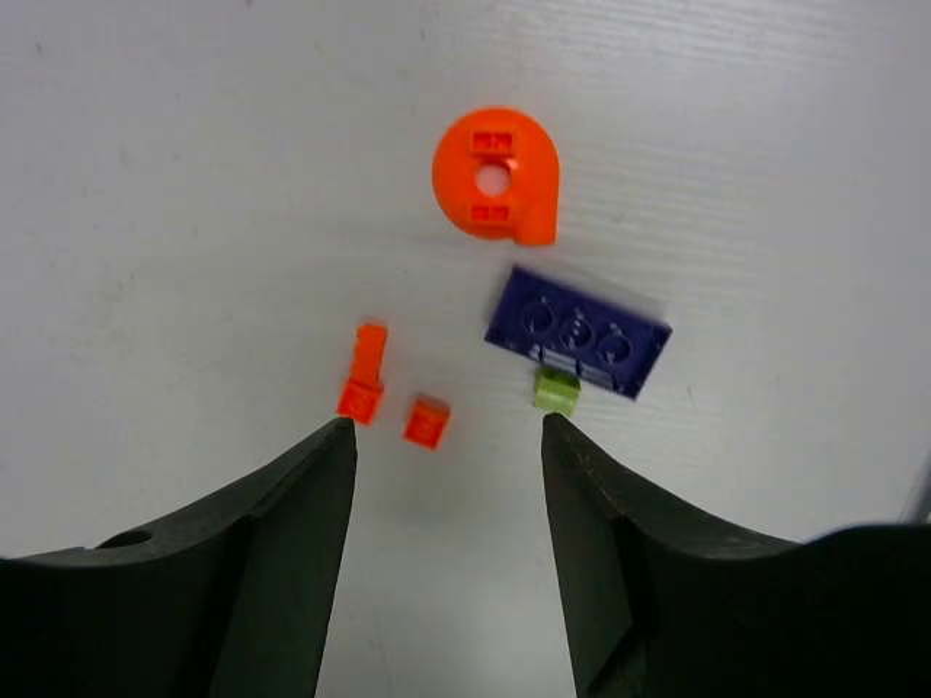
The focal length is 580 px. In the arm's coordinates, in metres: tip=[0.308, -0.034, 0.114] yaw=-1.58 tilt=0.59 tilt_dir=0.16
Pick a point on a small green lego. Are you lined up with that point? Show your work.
Small green lego: at (557, 388)
Spot straight below the gripper: (481, 338)
Error right in the picture ≈ 0.031 m
Error up in the picture ≈ -0.017 m
Picture right, in the arm's axes = (cos(yaw), sin(yaw)) = (cos(-1.58), sin(-1.58)) = (-0.009, -1.000)
Picture up, in the arm's axes = (-sin(yaw), cos(yaw)) = (1.000, -0.009)
Move = error right × picture right + error up × picture up = 0.031 × (-0.009, -1.000) + (-0.017) × (1.000, -0.009) = (-0.017, -0.031) m
New position = tip + move = (0.308, -0.034) + (-0.017, -0.031) = (0.291, -0.065) m
Distance to move = √((-0.017)² + (-0.031)²) = 0.035 m
Lined up (within 0.02 m)? 0.035 ≥ 0.02, so no
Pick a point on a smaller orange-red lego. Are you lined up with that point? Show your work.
Smaller orange-red lego: at (428, 420)
Spot straight below the gripper: (481, 338)
Error right in the picture ≈ -0.022 m
Error up in the picture ≈ -0.035 m
Picture right, in the arm's axes = (cos(yaw), sin(yaw)) = (cos(-1.58), sin(-1.58)) = (-0.009, -1.000)
Picture up, in the arm's axes = (-sin(yaw), cos(yaw)) = (1.000, -0.009)
Move = error right × picture right + error up × picture up = -0.022 × (-0.009, -1.000) + (-0.035) × (1.000, -0.009) = (-0.035, 0.022) m
New position = tip + move = (0.308, -0.034) + (-0.035, 0.022) = (0.273, -0.012) m
Distance to move = √((-0.035)² + 0.022²) = 0.041 m
Lined up (within 0.02 m)? 0.041 ≥ 0.02, so no
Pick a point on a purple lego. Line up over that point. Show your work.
Purple lego: at (550, 323)
Spot straight below the gripper: (481, 338)
Error right in the picture ≈ 0.027 m
Error up in the picture ≈ 0.009 m
Picture right, in the arm's axes = (cos(yaw), sin(yaw)) = (cos(-1.58), sin(-1.58)) = (-0.009, -1.000)
Picture up, in the arm's axes = (-sin(yaw), cos(yaw)) = (1.000, -0.009)
Move = error right × picture right + error up × picture up = 0.027 × (-0.009, -1.000) + 0.009 × (1.000, -0.009) = (0.009, -0.027) m
New position = tip + move = (0.308, -0.034) + (0.009, -0.027) = (0.317, -0.061) m
Distance to move = √(0.009² + (-0.027)²) = 0.028 m
Already lined up (within 0.02 m)? 0.028 ≥ 0.02, so no
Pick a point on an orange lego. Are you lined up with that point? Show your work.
Orange lego: at (496, 160)
Spot straight below the gripper: (481, 338)
Error right in the picture ≈ 0.007 m
Error up in the picture ≈ 0.068 m
Picture right, in the arm's axes = (cos(yaw), sin(yaw)) = (cos(-1.58), sin(-1.58)) = (-0.009, -1.000)
Picture up, in the arm's axes = (-sin(yaw), cos(yaw)) = (1.000, -0.009)
Move = error right × picture right + error up × picture up = 0.007 × (-0.009, -1.000) + 0.068 × (1.000, -0.009) = (0.068, -0.008) m
New position = tip + move = (0.308, -0.034) + (0.068, -0.008) = (0.376, -0.042) m
Distance to move = √(0.068² + (-0.008)²) = 0.068 m
Lined up (within 0.02 m)? 0.068 ≥ 0.02, so no
